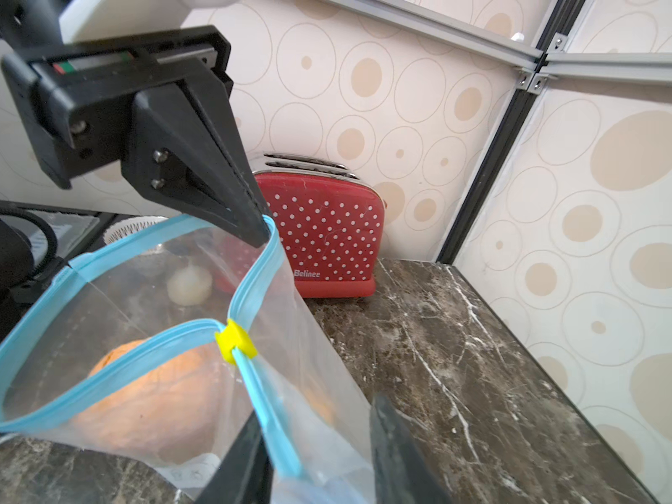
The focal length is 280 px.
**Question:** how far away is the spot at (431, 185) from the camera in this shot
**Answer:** Estimated at 0.667 m.

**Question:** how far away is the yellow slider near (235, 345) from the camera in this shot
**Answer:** Estimated at 0.094 m.

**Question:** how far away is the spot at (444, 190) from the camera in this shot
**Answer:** Estimated at 0.683 m.

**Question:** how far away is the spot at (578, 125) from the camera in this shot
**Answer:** Estimated at 0.506 m.

